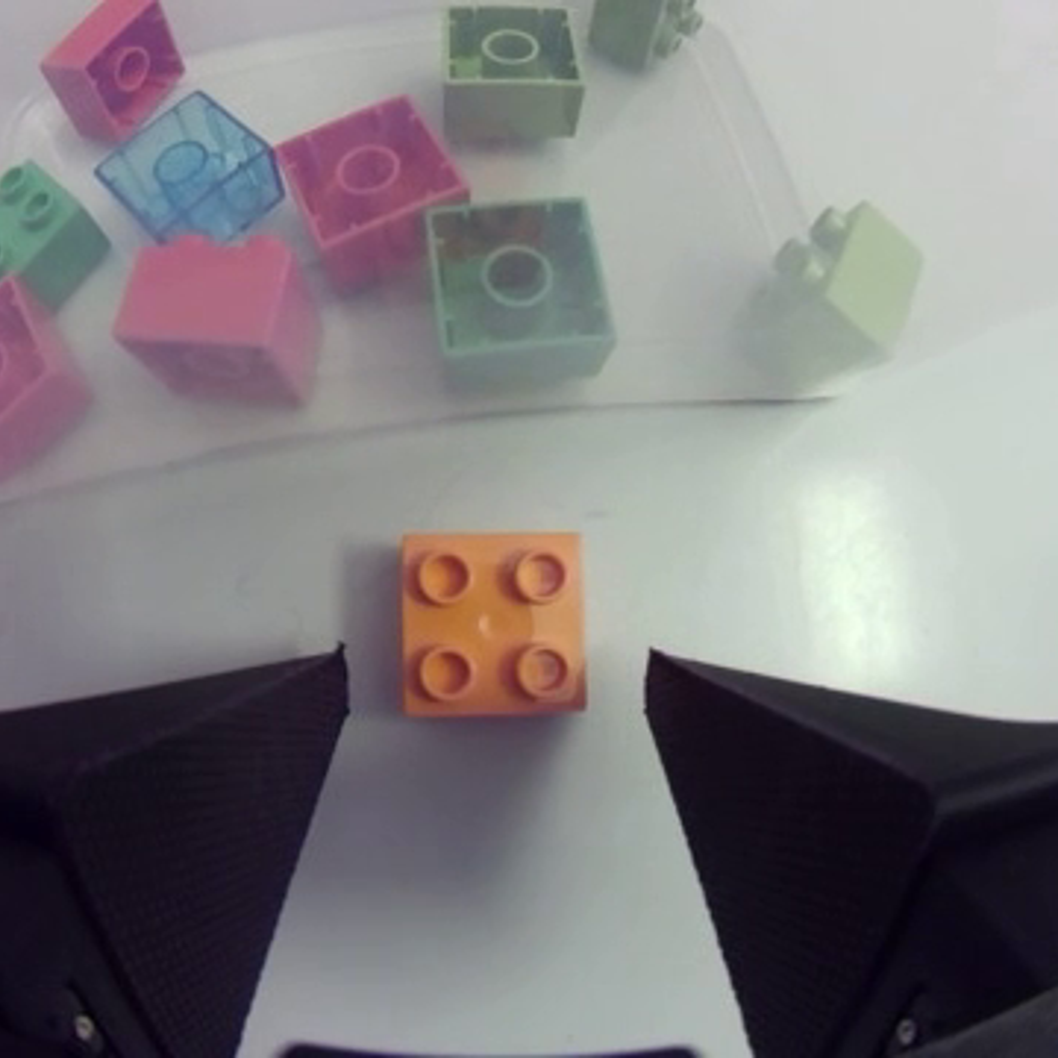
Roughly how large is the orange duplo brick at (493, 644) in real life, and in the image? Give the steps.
Actual size ≈ 3.1 cm
Edges: (493, 536), (493, 715)
Size in pixels = 715 - 536 = 179 px
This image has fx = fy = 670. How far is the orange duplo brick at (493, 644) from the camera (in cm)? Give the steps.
Distance from the camera = focal length · actual size / size in pixels = 670 · 3.1 / 179 = 11.6 cm
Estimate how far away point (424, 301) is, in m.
0.144
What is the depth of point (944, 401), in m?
0.150
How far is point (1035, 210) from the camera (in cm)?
17.2
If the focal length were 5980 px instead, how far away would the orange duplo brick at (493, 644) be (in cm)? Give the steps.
Distance from the camera = focal length · actual size / size in pixels = 5980 · 3.1 / 179 = 103.6 cm
